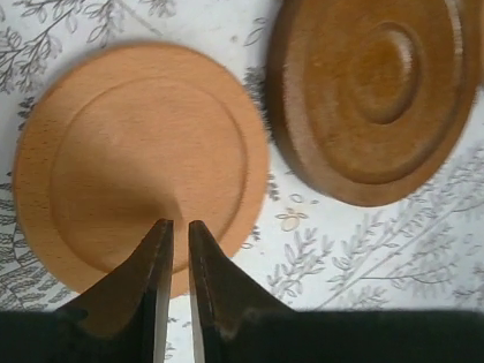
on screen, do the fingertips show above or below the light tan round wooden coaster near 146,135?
below
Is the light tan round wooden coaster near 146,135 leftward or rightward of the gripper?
left
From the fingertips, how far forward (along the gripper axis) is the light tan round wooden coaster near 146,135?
2.1 cm
